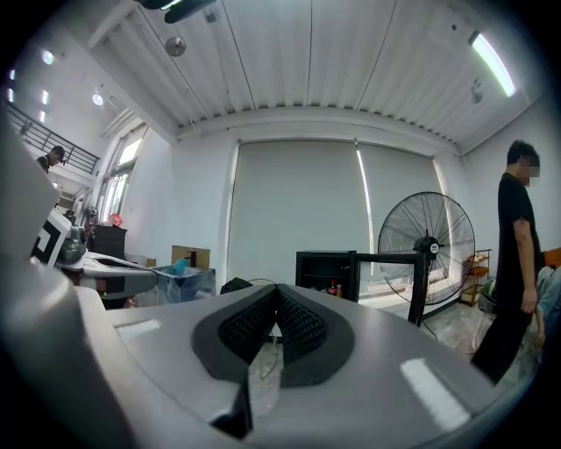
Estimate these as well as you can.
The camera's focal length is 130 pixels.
Measured from the camera, the fridge located at (326, 268) is 0.93 m away.
The surface at (181, 165) is at a depth of 1.76 m.
The z-distance from the camera to the surface at (289, 239) is 1.60 m.
The surface at (351, 205) sits 1.59 m from the camera.
